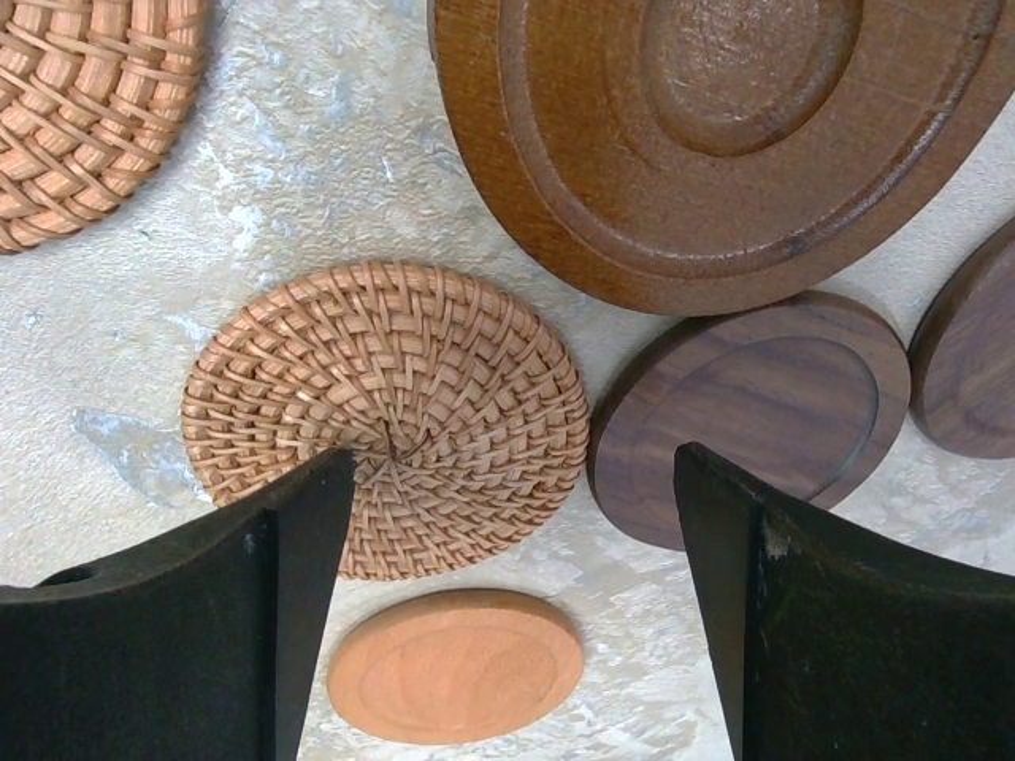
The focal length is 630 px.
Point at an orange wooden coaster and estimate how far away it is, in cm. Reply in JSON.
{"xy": [467, 665], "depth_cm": 21.6}
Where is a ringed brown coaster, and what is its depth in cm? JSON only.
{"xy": [409, 365], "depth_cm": 13.9}
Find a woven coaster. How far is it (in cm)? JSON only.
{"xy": [100, 75], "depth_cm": 9.9}
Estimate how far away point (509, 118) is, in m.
0.109
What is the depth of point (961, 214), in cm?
14.4
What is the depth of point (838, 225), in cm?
12.9
